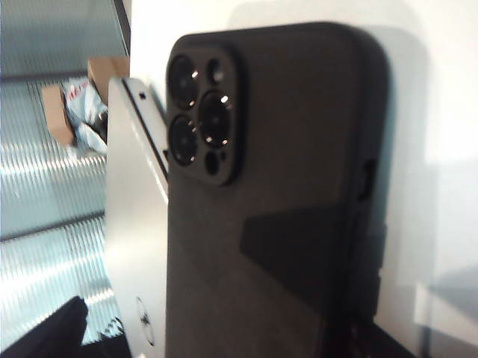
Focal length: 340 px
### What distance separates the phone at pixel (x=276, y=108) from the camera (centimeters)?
8.2

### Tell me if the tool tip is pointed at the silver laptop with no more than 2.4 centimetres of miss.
nope

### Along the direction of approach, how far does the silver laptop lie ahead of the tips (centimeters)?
10.3

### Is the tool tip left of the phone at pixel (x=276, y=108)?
yep

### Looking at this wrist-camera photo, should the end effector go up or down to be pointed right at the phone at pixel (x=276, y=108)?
up

